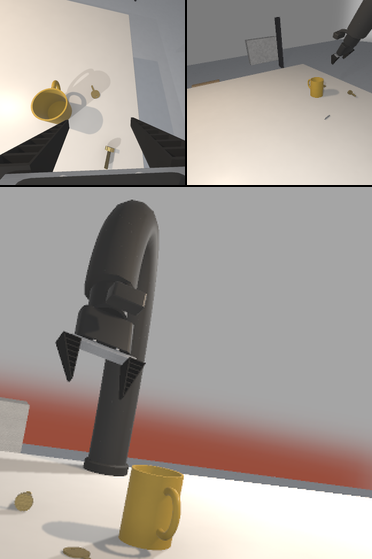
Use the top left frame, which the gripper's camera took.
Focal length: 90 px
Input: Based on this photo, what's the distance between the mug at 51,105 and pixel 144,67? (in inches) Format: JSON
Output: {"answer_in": 49.3}
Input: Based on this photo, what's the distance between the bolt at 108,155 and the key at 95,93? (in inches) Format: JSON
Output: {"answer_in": 6.9}
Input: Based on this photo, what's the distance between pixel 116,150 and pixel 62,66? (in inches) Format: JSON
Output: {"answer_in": 12.4}
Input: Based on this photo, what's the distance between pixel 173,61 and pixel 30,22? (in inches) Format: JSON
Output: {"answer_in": 66.1}
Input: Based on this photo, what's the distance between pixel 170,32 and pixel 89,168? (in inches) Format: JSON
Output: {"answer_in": 87.8}
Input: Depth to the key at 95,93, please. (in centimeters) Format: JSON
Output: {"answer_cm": 30.9}
